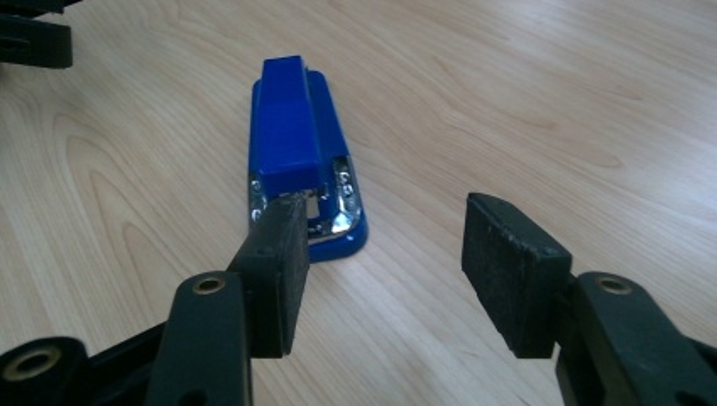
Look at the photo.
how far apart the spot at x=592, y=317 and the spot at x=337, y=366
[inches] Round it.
4 inches.
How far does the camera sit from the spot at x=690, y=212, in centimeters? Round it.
19 centimeters.
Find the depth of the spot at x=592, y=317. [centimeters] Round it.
6 centimeters.
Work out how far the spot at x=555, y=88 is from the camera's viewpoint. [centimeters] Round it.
25 centimeters.
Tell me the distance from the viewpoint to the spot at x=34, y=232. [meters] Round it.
0.19 meters.
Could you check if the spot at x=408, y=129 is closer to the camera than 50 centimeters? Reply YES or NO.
YES.
